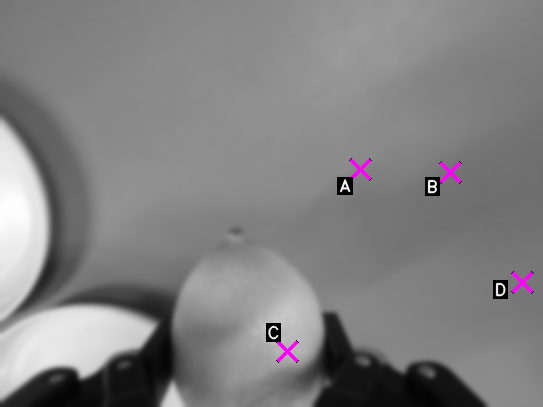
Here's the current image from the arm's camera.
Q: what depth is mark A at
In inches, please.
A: 8.4in
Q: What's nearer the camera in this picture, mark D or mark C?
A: mark C
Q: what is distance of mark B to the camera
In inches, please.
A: 8.5in
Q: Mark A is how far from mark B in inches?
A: 2.4in
